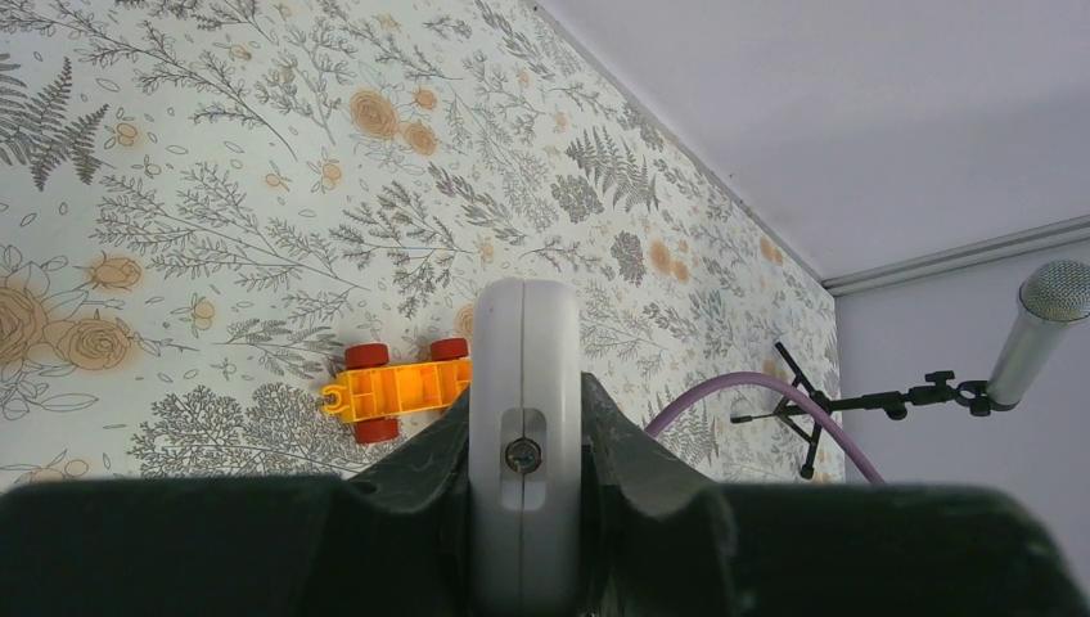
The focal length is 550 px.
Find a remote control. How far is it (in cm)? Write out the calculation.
Pixel: (521, 342)
Opposite edges: (469, 447), (580, 447)
Span in the image = 580 - 469 = 111 px
Real span: about 1.7 cm
Depth = focal length * real span / span in the image = 550 * 1.7 / 111 = 8.4 cm
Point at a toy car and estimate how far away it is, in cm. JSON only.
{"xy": [392, 388], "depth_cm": 36.0}
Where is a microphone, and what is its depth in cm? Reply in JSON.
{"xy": [1046, 314], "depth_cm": 43.3}
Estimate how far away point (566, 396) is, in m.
0.09
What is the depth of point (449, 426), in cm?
10.8
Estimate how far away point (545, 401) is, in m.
0.09
